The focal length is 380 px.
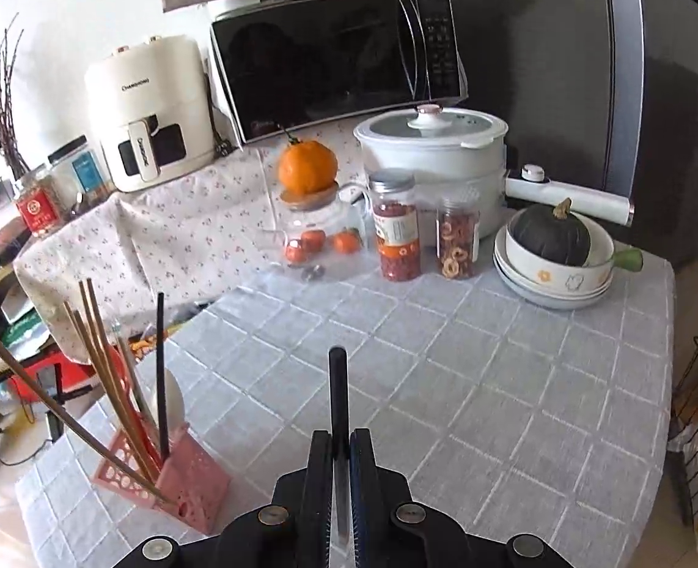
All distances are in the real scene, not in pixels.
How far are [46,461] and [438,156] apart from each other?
2.212 ft

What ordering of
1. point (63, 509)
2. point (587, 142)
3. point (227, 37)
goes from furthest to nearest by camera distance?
1. point (587, 142)
2. point (227, 37)
3. point (63, 509)

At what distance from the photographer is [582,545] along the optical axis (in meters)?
0.211

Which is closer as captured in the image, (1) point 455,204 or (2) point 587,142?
(1) point 455,204

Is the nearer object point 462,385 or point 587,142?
point 462,385

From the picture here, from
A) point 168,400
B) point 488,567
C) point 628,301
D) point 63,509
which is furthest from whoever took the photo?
point 628,301

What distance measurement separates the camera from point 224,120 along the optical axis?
664 mm

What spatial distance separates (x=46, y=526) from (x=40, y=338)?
0.547 metres

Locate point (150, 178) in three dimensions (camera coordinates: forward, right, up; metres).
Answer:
(0.589, -0.348, 0.201)

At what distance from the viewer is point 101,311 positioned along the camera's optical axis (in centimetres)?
69.2

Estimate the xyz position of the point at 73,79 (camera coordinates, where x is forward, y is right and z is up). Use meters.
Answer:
(0.655, -0.674, 0.553)

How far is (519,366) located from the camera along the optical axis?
0.374 meters

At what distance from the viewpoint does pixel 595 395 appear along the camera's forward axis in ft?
1.063

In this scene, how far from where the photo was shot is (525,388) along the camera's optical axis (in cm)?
35.1

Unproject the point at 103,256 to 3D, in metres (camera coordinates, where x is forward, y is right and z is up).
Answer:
(0.656, -0.499, 0.077)

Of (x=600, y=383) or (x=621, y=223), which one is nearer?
(x=600, y=383)

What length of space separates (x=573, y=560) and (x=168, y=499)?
13.08 inches

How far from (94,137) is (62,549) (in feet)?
2.396

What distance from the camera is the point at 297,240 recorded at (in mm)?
530

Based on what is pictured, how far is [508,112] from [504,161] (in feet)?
1.230

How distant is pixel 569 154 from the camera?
26.16 inches

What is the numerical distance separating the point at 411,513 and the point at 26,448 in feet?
3.741

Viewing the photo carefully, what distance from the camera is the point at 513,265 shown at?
0.448 m
